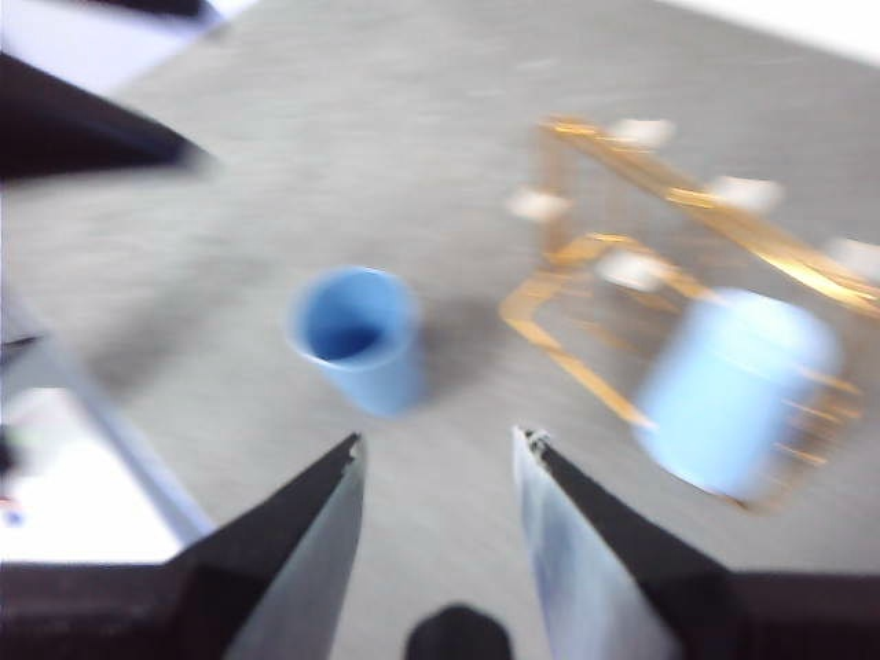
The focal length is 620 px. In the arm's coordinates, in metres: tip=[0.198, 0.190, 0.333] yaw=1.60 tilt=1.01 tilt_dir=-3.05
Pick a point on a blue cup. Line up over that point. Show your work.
Blue cup: at (352, 323)
Where the gripper would land: below the image
Offset right in the image ≈ -0.103 m
Offset up in the image ≈ 0.234 m
Image right, in the arm's axes = (cos(yaw), sin(yaw)) = (cos(1.60), sin(1.60)) = (-0.029, 1.000)
Image up, in the arm's axes = (-sin(yaw), cos(yaw)) = (-1.000, -0.029)
Move = offset right * image right + offset up * image up = -0.103 * (-0.029, 1.000) + 0.234 * (-1.000, -0.029) = (-0.231, -0.110) m
New position = tip + move = (0.198, 0.190) + (-0.231, -0.110) = (-0.033, 0.080) m
Length of the move = sqrt((-0.231)^2 + (-0.110)^2) = 0.256 m
Lined up to begin with (within 0.02 m)? 0.256 >= 0.02, so no
